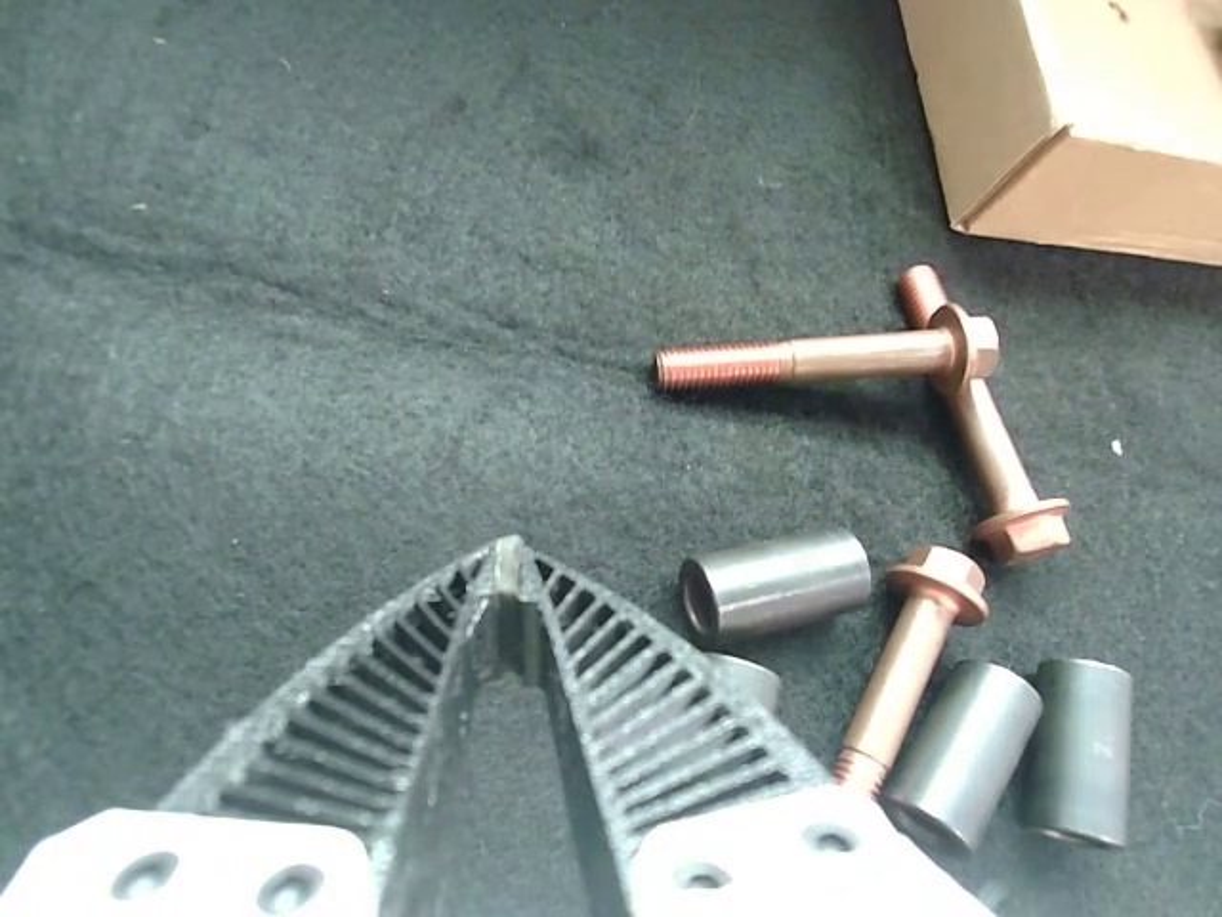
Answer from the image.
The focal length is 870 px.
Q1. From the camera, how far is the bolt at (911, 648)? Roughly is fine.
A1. 7in

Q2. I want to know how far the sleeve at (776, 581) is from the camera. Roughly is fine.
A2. 6in

